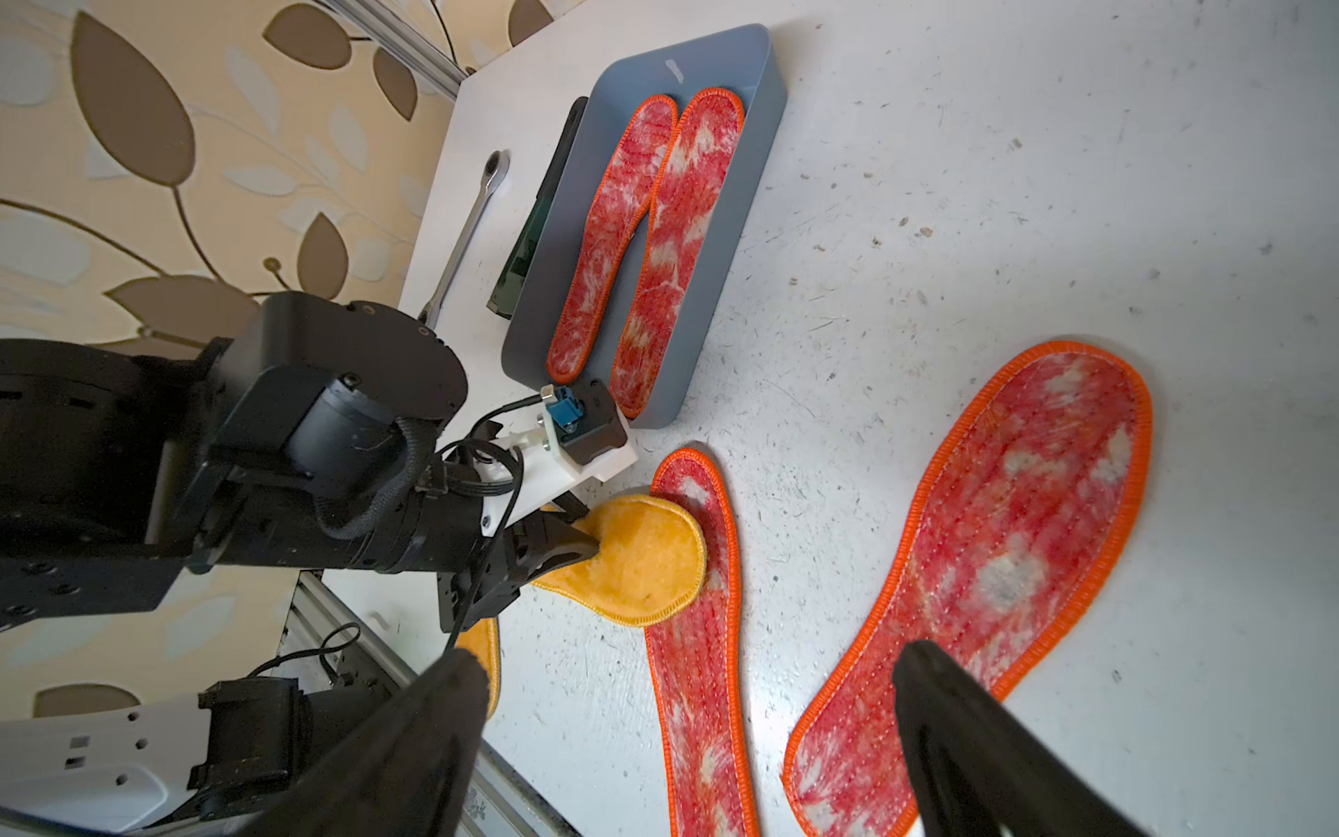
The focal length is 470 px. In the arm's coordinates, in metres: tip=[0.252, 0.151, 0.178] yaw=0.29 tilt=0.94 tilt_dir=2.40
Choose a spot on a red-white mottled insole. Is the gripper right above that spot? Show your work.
Red-white mottled insole: at (1025, 507)
Where the gripper would land: (880, 615)
Gap right in the image: about 0.064 m
Gap up in the image: about 0.043 m
Image right, in the arm's axes = (cos(yaw), sin(yaw)) = (cos(0.29), sin(0.29)) = (0.958, 0.286)
Image up, in the arm's axes = (-sin(yaw), cos(yaw)) = (-0.286, 0.958)
Move = gap right * image right + gap up * image up = 0.064 * (0.958, 0.286) + 0.043 * (-0.286, 0.958) = (0.049, 0.059) m
New position = tip + move = (0.252, 0.151) + (0.049, 0.059) = (0.301, 0.210) m
Distance to move = sqrt(0.049^2 + 0.059^2) = 0.077 m
Lined up (within 0.02 m)? 0.077 >= 0.02, so no
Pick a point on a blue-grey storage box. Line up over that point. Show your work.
Blue-grey storage box: at (727, 59)
Where the gripper would land: (880, 615)
Gap right in the image: about -0.059 m
Gap up in the image: about 0.345 m
Image right, in the arm's axes = (cos(yaw), sin(yaw)) = (cos(0.29), sin(0.29)) = (0.958, 0.286)
Image up, in the arm's axes = (-sin(yaw), cos(yaw)) = (-0.286, 0.958)
Move = gap right * image right + gap up * image up = -0.059 * (0.958, 0.286) + 0.345 * (-0.286, 0.958) = (-0.155, 0.314) m
New position = tip + move = (0.252, 0.151) + (-0.155, 0.314) = (0.097, 0.465) m
Distance to move = sqrt((-0.155)^2 + 0.314^2) = 0.350 m
Lined up before the move (within 0.02 m)? 0.350 >= 0.02, so no
